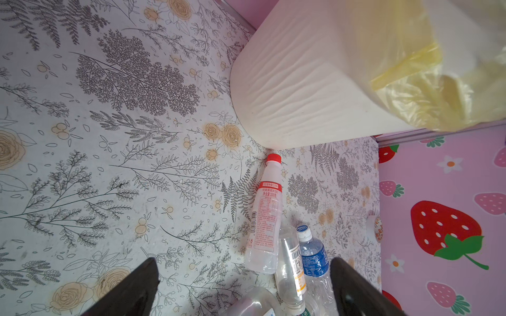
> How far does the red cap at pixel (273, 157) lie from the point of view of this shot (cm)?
36.5
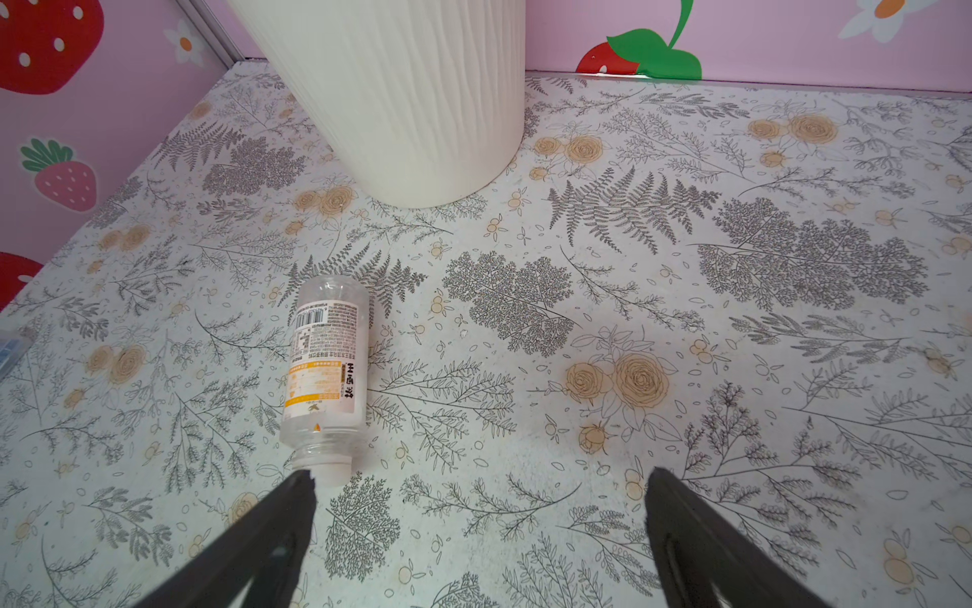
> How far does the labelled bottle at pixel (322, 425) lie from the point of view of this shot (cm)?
23.0
